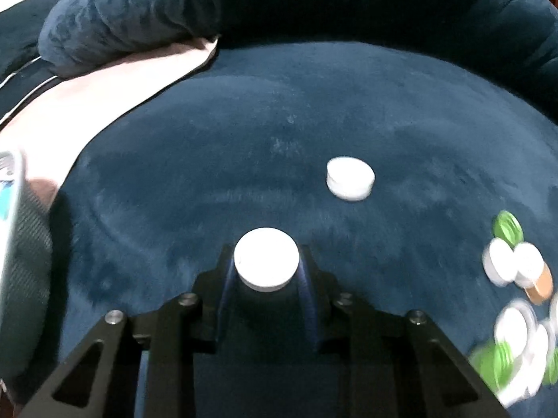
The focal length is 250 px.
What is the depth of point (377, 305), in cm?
11.0
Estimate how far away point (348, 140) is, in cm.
19.1
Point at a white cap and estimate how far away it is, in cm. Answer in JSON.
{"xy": [266, 264], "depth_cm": 11.0}
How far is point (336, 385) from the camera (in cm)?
9.0
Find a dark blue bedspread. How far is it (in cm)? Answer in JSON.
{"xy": [286, 120], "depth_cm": 21.4}
